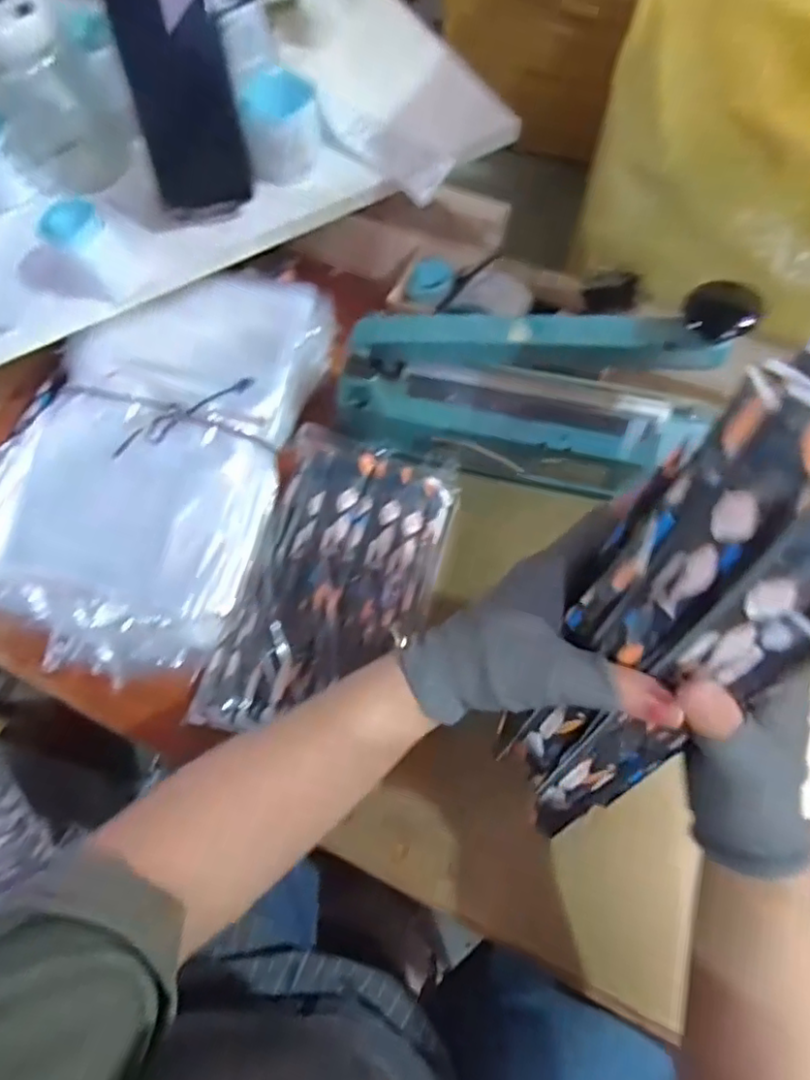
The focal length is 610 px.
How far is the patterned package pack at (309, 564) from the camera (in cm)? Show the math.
Endpoints: (347, 439), (230, 733)
True size ≈ 25.8 cm
Size in the image = √((347 − 230)² + (733 − 439)²) = 316 px
Distance = focal length × true size / size in the image = 610 × 25.8 / 316 = 49.8 cm
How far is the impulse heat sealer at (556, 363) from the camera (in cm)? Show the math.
Endpoints: (345, 364), (756, 323)
True size ≈ 31.7 cm
Size in the image = √((756 − 345)² + (364 − 323)²) = 413 px
Distance = focal length × true size / size in the image = 610 × 31.7 / 413 = 46.8 cm
